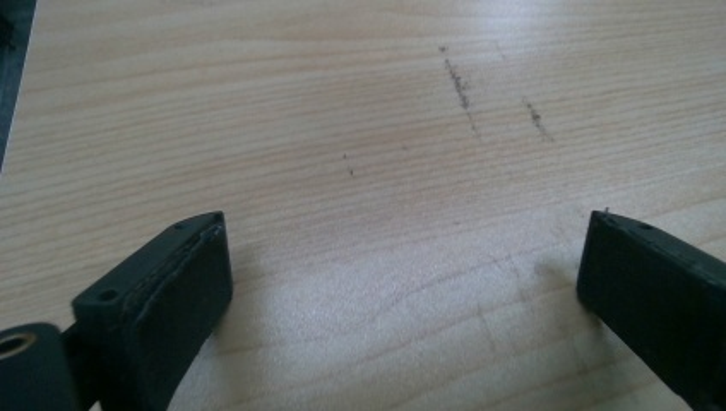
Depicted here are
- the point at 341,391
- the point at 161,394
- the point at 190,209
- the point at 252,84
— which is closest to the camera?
the point at 161,394

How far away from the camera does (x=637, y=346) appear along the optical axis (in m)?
0.073

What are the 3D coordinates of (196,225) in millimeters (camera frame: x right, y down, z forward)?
(-35, 4, 78)

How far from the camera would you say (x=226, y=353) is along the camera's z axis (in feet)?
0.307

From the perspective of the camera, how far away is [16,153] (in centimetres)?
12.1

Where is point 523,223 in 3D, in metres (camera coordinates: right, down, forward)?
(0.046, 0.005, 0.107)

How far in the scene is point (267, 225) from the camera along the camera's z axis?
4.27 inches

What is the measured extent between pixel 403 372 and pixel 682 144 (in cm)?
11.3

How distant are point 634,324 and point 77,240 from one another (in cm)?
14.2

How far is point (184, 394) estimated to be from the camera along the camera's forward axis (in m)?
0.090

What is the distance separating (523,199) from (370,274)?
5.1 centimetres

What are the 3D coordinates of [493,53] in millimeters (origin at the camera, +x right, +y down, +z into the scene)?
(48, -56, 136)

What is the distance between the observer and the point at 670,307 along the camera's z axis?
6.5 cm

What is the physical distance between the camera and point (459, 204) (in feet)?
0.361

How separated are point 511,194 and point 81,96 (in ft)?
0.492

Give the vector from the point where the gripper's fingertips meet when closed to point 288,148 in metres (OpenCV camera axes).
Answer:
(-0.034, -0.026, 0.006)

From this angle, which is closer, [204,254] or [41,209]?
[204,254]

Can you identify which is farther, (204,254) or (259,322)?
(259,322)

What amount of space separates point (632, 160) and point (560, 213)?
3.2cm

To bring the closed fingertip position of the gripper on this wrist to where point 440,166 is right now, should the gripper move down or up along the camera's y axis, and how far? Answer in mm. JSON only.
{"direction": "up", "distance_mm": 19}

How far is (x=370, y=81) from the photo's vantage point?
13.1 centimetres

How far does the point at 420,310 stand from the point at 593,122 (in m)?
0.086

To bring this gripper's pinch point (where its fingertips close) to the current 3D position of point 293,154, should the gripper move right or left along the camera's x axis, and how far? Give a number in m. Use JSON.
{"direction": "left", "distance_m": 0.032}

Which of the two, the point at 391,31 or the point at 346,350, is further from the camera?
the point at 391,31

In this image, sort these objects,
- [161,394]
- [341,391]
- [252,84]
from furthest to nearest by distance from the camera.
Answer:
[252,84], [341,391], [161,394]

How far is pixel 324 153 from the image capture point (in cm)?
11.9

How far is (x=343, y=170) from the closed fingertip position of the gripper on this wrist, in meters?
0.024
